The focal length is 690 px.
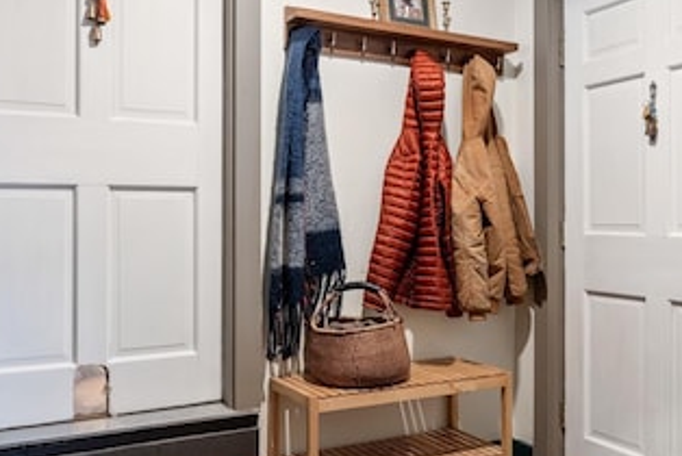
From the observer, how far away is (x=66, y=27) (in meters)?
2.33

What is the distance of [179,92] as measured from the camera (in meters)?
2.50

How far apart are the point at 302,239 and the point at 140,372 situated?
28.9 inches

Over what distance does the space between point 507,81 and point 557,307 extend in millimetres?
1013

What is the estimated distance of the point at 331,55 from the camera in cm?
270

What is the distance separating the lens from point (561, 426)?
282 cm

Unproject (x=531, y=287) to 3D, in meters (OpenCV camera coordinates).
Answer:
(0.82, 0.26, 2.95)

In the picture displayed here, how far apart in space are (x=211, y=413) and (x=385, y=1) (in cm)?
172

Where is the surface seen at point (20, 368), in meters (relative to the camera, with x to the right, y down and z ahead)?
(-1.04, 0.46, 2.23)

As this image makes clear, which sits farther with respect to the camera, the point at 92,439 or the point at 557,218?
the point at 557,218

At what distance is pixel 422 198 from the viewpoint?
267 centimetres

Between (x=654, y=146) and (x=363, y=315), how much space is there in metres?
1.24

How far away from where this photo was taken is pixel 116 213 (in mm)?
2380

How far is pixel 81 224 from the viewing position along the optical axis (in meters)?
2.31

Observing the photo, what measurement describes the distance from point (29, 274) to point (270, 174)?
889 millimetres

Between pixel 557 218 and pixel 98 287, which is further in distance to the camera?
pixel 557 218

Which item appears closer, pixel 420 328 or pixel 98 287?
pixel 98 287

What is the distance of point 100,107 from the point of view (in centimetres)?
236

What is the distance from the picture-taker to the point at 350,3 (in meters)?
2.76

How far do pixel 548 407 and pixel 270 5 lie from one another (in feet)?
6.40

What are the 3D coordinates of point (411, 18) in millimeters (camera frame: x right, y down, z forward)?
(288, -838, 2855)
